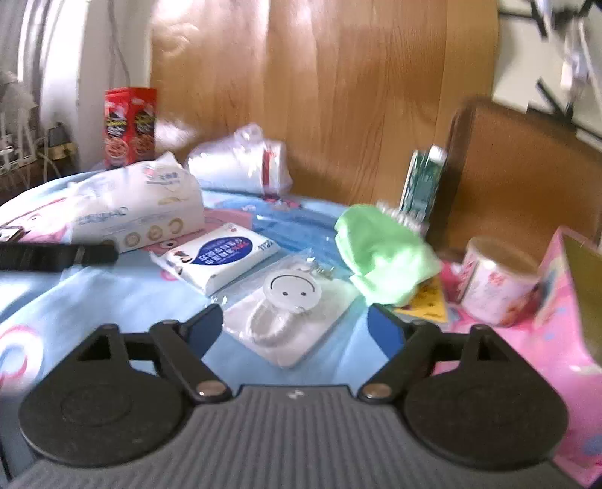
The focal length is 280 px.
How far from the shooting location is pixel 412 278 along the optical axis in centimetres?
19.1

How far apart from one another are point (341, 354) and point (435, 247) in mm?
256

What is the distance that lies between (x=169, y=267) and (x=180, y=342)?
0.510ft

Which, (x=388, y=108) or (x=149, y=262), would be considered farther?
(x=388, y=108)

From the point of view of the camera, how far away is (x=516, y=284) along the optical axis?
6.64 inches

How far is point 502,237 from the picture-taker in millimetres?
359

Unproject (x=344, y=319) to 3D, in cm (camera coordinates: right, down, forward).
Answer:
(3.5, 5.4, 18.8)

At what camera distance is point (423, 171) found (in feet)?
1.16

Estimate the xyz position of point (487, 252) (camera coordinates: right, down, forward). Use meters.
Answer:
(0.165, 0.009, 0.197)

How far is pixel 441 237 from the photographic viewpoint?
1.315 feet

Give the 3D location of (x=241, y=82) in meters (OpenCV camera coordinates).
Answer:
(-0.103, -0.317, 0.487)

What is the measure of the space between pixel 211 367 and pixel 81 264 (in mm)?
167

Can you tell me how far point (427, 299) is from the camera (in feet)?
0.65

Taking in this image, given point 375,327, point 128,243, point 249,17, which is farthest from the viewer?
point 249,17

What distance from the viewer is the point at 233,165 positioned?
40.8 cm

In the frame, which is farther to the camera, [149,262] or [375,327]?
[149,262]

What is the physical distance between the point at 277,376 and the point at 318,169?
0.41m

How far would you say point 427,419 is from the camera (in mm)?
43

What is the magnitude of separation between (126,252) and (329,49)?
433mm

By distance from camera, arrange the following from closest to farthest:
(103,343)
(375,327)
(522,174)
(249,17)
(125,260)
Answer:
1. (103,343)
2. (375,327)
3. (125,260)
4. (522,174)
5. (249,17)

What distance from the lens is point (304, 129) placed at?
473 millimetres

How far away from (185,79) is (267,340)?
61.4 centimetres
